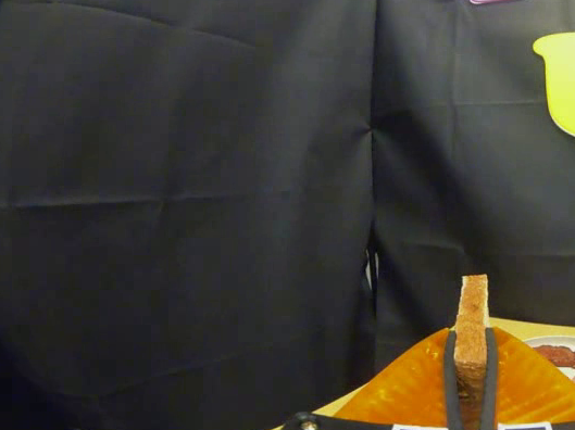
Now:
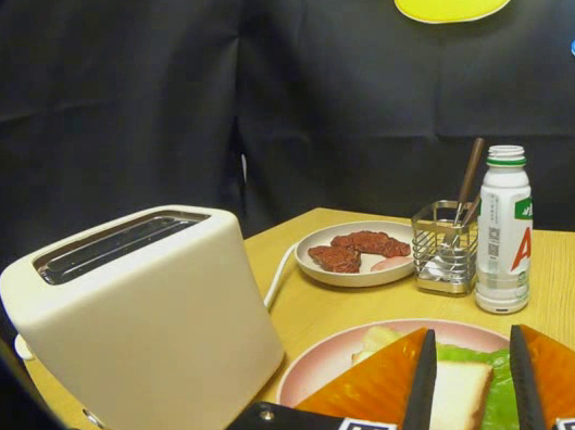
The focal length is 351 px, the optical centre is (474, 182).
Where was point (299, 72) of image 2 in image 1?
[452, 180]
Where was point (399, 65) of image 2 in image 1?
[564, 182]
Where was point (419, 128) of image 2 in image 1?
out of view
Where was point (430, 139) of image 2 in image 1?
out of view
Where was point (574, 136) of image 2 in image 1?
out of view
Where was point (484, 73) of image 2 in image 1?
out of view
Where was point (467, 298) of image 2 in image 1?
out of view
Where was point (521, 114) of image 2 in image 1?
out of view
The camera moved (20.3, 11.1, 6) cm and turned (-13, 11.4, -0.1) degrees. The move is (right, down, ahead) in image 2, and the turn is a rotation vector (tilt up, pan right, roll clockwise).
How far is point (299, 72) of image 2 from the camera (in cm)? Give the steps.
Same point in image 1: (452, 180)
Lens distortion: too large to triangulate
Depth by eye ≈ 72.0 cm
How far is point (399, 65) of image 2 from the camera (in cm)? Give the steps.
Same point in image 1: (564, 182)
Lens distortion: too large to triangulate
Depth by eye ≈ 68.7 cm
